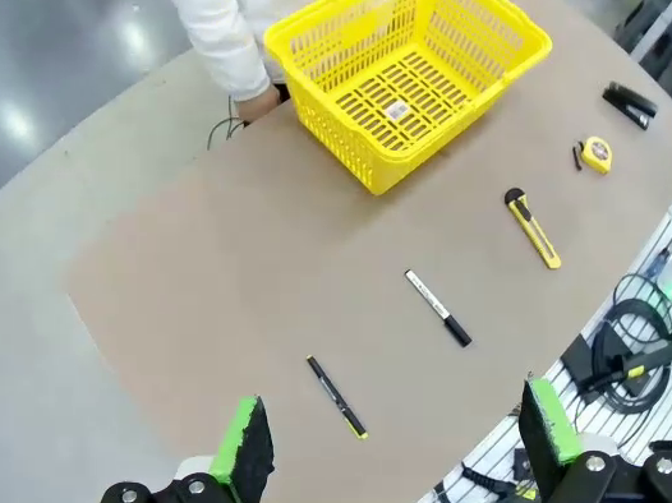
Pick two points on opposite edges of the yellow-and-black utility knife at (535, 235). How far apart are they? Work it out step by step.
Actual size ≈ 14.5 cm
Edge pixels: (510, 189), (553, 269)
Size in the image = √((553 - 510)² + (269 - 189)²) = 91 px
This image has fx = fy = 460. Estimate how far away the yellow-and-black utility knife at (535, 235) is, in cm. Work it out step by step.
Distance from the camera = focal length × actual size / size in the image = 460 × 14.5 / 91 = 73.3 cm
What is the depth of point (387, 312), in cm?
64.6
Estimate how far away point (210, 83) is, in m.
1.810
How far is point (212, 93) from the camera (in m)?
1.795
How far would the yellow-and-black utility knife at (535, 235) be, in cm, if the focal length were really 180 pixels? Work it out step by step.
Distance from the camera = focal length × actual size / size in the image = 180 × 14.5 / 91 = 28.7 cm
